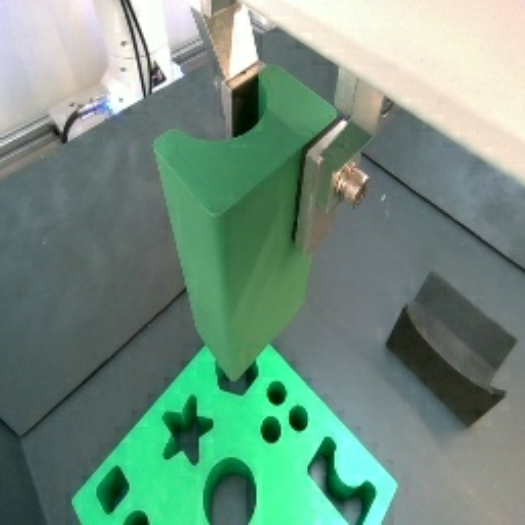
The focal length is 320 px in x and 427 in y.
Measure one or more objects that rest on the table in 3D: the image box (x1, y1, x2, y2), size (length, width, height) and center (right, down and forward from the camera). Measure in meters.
- black curved block: [388, 273, 517, 425], [0.118, 0.109, 0.064], [0.247, 0.074, 0.416] m

